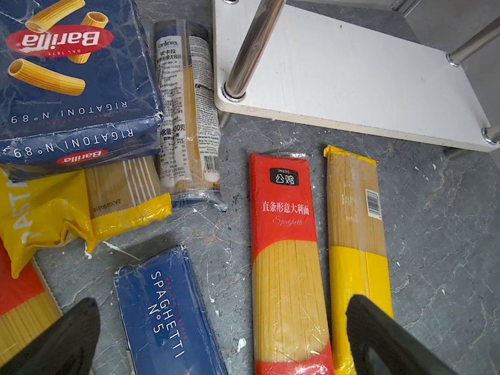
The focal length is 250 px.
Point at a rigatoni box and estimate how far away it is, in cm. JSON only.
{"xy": [58, 56], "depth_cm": 23.0}
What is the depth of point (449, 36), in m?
0.604
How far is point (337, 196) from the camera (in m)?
0.350
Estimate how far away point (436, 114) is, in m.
0.412
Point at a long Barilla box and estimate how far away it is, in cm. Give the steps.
Location: (171, 327)
Endpoints: (128, 351), (210, 325)
Apparent size = sqrt((210 - 128)**2 + (351 - 325)**2) = 86 px
True size ~ 7.2 cm
Distance = focal length * true size / apparent size = 250 * 7.2 / 86 = 20.9 cm
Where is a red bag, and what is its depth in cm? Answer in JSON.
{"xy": [288, 268], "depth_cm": 28.8}
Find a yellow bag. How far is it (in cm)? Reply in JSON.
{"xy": [356, 237], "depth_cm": 32.7}
